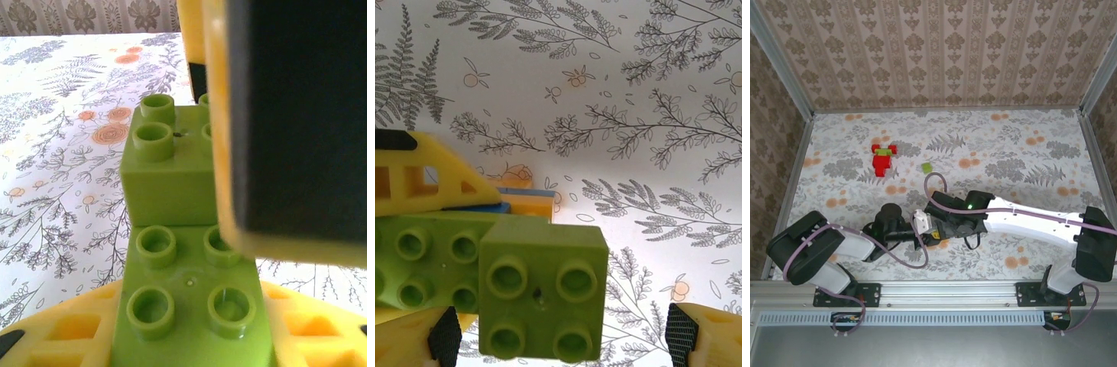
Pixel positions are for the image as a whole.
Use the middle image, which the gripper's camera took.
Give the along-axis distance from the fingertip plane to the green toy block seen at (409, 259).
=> approximately 0.9 centimetres
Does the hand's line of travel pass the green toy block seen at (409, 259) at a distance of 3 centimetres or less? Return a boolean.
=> false
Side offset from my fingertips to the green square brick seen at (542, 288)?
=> left: 0.5 centimetres
